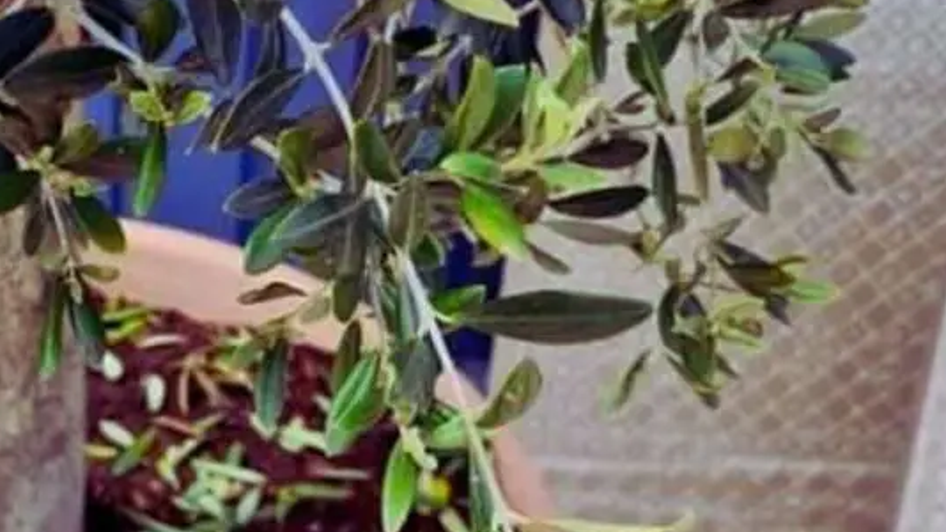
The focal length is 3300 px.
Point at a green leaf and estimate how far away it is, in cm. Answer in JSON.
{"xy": [558, 316], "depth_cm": 115.9}
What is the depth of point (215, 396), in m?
1.735
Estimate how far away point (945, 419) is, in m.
1.721
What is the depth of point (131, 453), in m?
1.711
